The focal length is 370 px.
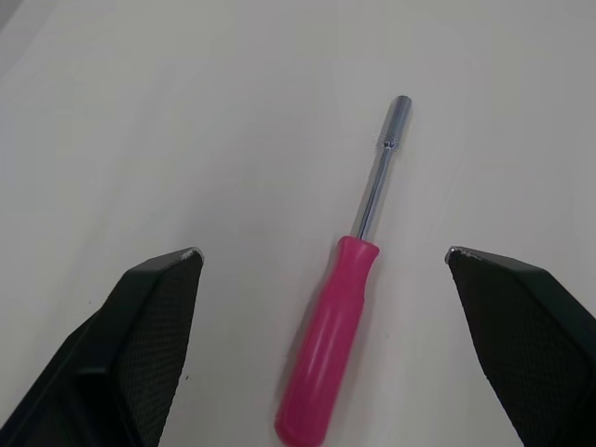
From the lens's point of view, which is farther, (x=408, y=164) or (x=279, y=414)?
(x=408, y=164)

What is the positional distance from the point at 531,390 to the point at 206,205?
138mm

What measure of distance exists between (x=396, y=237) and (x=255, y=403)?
9.2 centimetres

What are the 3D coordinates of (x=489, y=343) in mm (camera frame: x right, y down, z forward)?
(43, 26, 81)

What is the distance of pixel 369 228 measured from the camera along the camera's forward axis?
0.168 meters

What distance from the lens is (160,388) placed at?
0.072 meters

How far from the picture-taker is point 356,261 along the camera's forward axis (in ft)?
0.513

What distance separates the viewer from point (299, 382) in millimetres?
139

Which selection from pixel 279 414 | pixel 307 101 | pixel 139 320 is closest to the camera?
pixel 139 320

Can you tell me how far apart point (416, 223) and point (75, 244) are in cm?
15.3

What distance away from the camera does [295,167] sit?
177mm

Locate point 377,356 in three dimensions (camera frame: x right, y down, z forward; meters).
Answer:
(0.032, 0.053, 0.148)

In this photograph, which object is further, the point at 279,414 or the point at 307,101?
the point at 307,101

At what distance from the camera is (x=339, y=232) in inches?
6.56

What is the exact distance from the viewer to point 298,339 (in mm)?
150

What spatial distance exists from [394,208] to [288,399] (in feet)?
0.311

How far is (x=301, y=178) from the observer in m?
0.175

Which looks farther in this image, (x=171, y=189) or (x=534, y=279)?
(x=171, y=189)

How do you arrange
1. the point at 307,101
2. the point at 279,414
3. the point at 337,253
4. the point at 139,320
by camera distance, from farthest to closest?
1. the point at 307,101
2. the point at 337,253
3. the point at 279,414
4. the point at 139,320

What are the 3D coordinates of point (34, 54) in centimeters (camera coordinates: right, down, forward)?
(-13.7, -8.9, 18.9)

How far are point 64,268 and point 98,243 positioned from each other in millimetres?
17

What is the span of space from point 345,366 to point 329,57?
15.8 cm

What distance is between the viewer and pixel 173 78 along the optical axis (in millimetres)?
189
